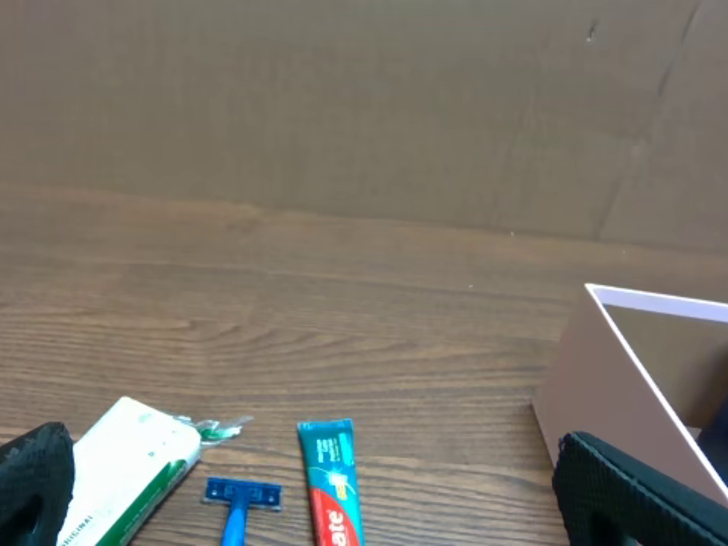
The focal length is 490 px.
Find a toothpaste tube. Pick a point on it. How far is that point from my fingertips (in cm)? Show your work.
Where the fingertips would meet: pixel (313, 449), depth ≈ 9.5 cm
Toothpaste tube: pixel (325, 437), depth ≈ 29.9 cm
Forward = object depth - fingertip depth = 29.9 - 9.5 = 20.4 cm
Right of the fingertips ≈ 0.5 cm
Down from the fingertips ≈ 6.5 cm
Straight-line distance = √(forward² + right² + down²) = √(20.4² + 0.5² + 6.5²) = 21.4 cm
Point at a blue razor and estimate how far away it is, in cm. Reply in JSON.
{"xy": [241, 493], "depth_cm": 25.9}
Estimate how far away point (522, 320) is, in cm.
45.2
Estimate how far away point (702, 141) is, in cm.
56.8
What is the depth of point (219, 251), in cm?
50.6
